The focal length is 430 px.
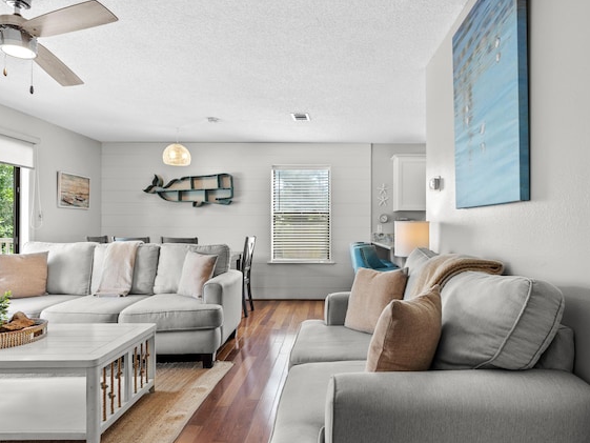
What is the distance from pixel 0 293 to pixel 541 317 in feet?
14.3

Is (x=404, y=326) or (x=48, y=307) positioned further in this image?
(x=48, y=307)

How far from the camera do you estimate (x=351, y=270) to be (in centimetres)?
674

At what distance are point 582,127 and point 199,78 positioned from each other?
10.7 feet

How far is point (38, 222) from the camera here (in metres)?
5.43

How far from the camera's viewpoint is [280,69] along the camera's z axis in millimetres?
3697

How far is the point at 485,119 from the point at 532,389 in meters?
1.44

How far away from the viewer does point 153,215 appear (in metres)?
6.89

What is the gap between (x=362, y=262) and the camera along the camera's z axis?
5.09 meters

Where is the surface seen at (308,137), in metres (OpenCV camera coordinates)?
(0.21, -1.25, 6.36)

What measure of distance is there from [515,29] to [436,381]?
1539 mm

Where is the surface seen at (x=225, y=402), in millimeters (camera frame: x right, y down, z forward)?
(-457, 1195, 2846)

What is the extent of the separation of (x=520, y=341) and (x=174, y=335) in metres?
2.86

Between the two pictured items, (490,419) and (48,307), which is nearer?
(490,419)

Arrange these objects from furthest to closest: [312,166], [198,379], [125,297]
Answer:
[312,166] → [125,297] → [198,379]

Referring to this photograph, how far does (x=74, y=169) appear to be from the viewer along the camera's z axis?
20.3 feet

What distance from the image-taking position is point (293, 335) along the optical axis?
4613 mm

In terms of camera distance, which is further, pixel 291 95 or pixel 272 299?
pixel 272 299

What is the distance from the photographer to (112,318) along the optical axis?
362 cm

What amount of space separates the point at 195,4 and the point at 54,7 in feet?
2.95

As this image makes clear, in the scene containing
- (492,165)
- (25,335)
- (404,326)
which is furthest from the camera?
(25,335)

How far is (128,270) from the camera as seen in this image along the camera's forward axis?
4.19 m

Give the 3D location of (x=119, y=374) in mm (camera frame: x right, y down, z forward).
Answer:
(-1051, 914, 2605)
